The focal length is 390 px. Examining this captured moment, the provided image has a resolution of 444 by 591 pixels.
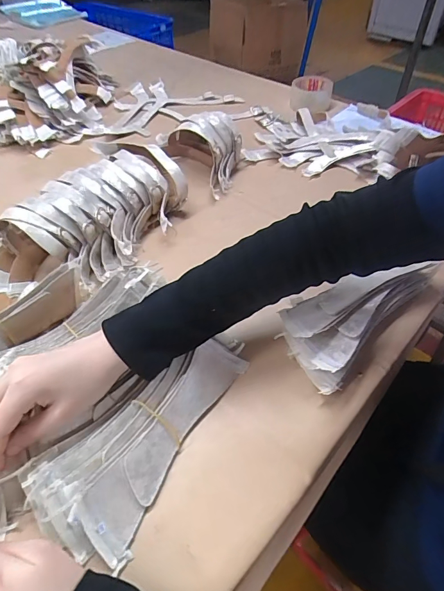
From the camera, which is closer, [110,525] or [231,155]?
[110,525]

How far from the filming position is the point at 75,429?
1.141 ft

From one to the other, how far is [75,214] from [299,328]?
31.9 centimetres

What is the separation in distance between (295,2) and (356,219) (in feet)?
7.87

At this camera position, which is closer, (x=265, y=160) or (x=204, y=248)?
(x=204, y=248)

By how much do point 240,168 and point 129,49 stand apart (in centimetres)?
76.1

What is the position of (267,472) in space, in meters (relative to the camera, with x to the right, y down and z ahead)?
(0.042, 0.162, 0.357)

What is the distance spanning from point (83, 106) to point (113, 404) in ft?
2.29

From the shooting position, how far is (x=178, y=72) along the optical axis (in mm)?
1075

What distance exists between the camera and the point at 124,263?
53.3 cm

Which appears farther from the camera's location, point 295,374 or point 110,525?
point 295,374

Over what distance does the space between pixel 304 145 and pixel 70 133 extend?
0.47m

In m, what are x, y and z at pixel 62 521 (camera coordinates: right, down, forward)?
(-0.127, 0.180, 0.309)

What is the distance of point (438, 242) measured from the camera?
12.76 inches

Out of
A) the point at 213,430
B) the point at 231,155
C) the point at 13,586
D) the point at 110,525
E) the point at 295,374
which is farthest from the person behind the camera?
the point at 231,155

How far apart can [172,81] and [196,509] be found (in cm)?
101.9

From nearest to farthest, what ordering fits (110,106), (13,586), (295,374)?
(13,586) → (295,374) → (110,106)

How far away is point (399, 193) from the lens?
32.9 cm

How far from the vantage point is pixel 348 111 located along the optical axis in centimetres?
84.6

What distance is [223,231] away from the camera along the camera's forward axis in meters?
0.61

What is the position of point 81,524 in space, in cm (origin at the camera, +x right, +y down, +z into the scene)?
(-11.2, 18.2, 30.9)

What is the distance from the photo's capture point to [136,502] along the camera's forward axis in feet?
1.08

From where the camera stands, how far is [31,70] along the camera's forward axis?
765 mm
